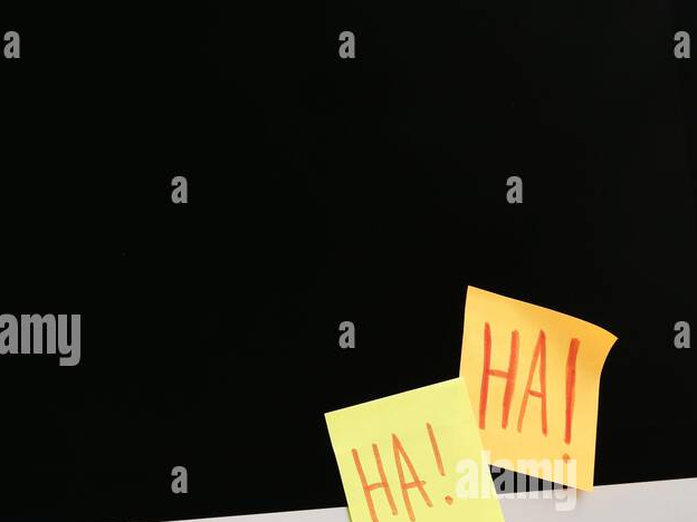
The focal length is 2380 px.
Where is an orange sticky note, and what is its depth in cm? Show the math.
Position in the image: (534, 386)
Edges: (496, 293), (574, 487)
Span in pixels = √((574 − 496)² + (487 − 293)²) = 209 px
Real span ≈ 8.7 cm
Depth = focal length × real span / span in pixels = 2380 × 8.7 / 209 = 99.1 cm
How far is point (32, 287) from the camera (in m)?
0.873
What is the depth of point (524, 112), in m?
0.990
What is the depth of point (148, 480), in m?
0.892
